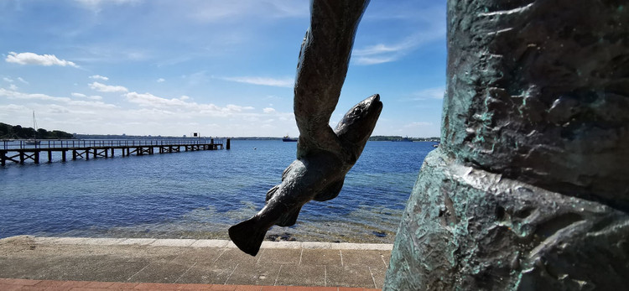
Quick question, how long is the bronze fish sculpture at <311, 177>, in cm?
=> 38.0
How wide is the bronze fish sculpture at <311, 177> from the gripper's point of view, in cm?
=> 9.8
How far away from the viewer does the bronze fish sculpture at <311, 177> sit, in cm?
=> 79.0
